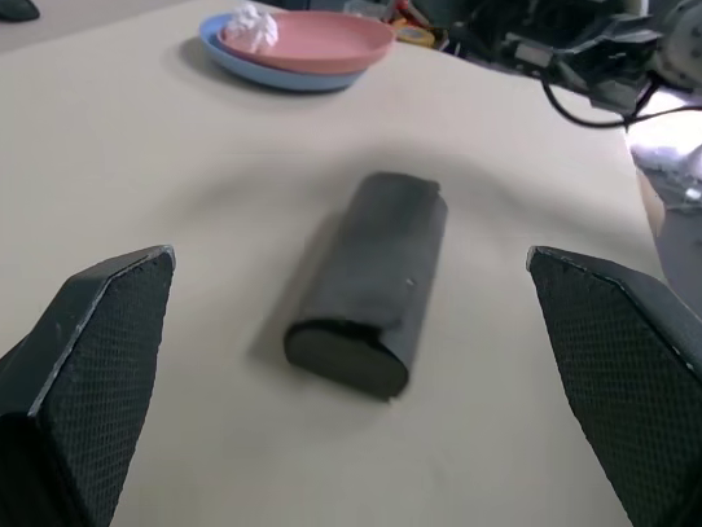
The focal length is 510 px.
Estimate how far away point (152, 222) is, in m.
0.306
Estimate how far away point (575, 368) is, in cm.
8.4
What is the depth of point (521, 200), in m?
0.407
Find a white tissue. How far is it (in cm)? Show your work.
Location: (250, 25)
Edges: (232, 18), (278, 41)
Span in pixels = √((278 − 232)² + (41 − 18)²) = 51 px
Physical span ≈ 5.6 cm
Distance from the camera = focal length × physical span / span in pixels = 510 × 5.6 / 51 = 56.0 cm
